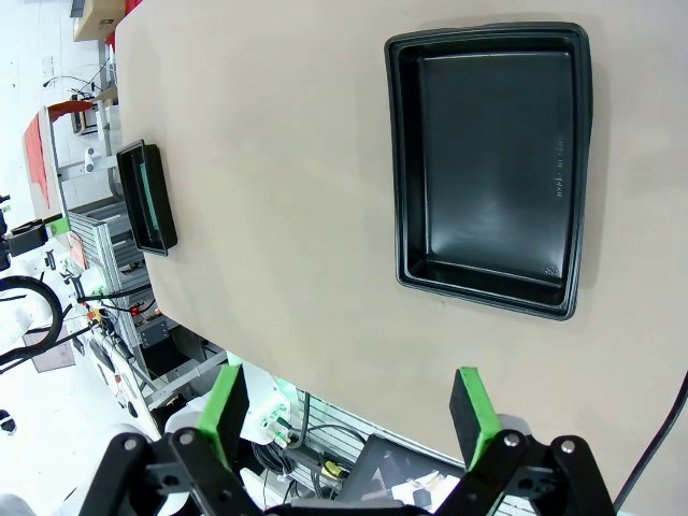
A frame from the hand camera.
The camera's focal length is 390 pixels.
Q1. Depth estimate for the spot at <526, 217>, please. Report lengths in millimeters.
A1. Maybe 254 mm.

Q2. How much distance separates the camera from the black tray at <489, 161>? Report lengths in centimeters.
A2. It's about 25.7 cm away.

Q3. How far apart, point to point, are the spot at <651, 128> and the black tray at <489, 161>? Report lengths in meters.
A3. I get 0.122 m.

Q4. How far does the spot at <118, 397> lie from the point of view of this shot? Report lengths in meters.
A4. 1.992 m or so.

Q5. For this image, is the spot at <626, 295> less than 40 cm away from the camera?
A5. Yes.

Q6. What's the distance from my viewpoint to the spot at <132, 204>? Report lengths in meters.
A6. Its depth is about 0.614 m.

